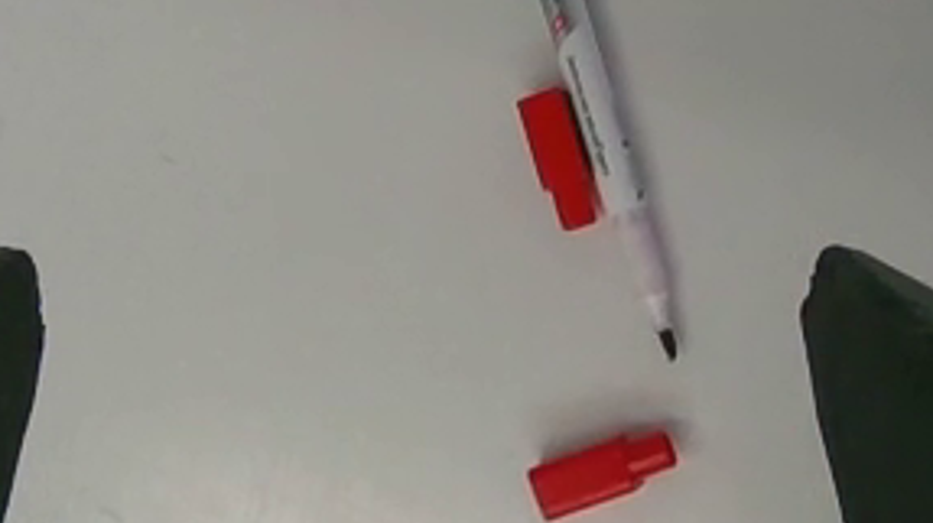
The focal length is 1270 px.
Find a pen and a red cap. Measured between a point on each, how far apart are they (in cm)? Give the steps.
Pen: at (625, 199), depth: about 30.6 cm
Red cap: at (609, 469), depth: about 29.6 cm
Offset in the image plane: about 6.3 cm
Depth offset = 30.6 - 29.6 = 1.0 cm
Distance = sqrt(offset in the image plane^2 + depth offset^2) = sqrt(6.3^2 + 1.0^2) = 6.4 cm
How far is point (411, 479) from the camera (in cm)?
32.2
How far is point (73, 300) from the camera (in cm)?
36.2
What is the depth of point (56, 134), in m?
0.370
